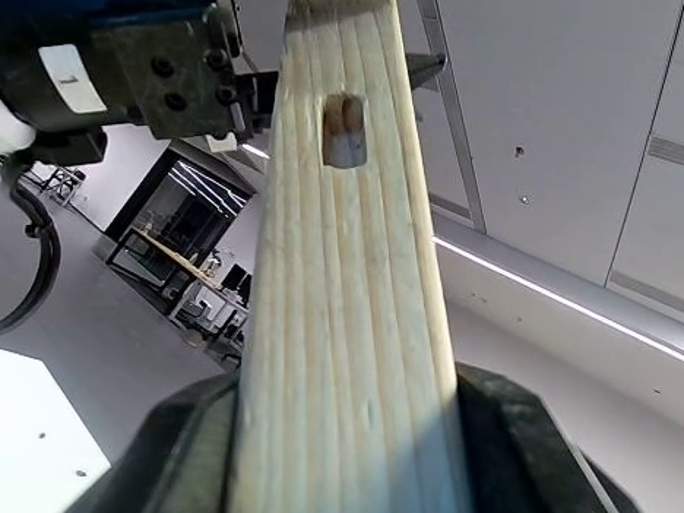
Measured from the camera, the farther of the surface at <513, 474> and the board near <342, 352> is the board near <342, 352>.
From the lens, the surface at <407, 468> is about 7 cm away.
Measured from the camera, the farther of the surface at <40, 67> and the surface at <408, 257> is the surface at <40, 67>.
